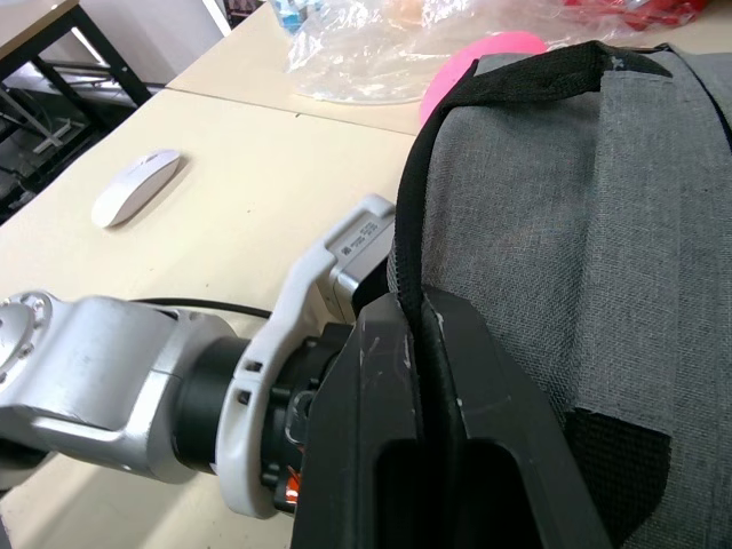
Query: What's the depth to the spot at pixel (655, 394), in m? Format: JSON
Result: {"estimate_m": 0.078}
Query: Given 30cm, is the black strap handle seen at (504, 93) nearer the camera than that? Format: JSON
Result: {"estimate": true}
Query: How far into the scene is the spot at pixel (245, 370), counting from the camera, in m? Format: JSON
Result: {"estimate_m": 0.137}
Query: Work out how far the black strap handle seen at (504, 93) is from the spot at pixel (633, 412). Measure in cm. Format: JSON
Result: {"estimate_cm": 9.8}
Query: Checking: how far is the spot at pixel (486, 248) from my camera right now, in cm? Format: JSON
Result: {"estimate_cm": 11.0}
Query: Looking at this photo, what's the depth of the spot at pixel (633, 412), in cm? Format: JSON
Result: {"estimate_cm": 7.6}
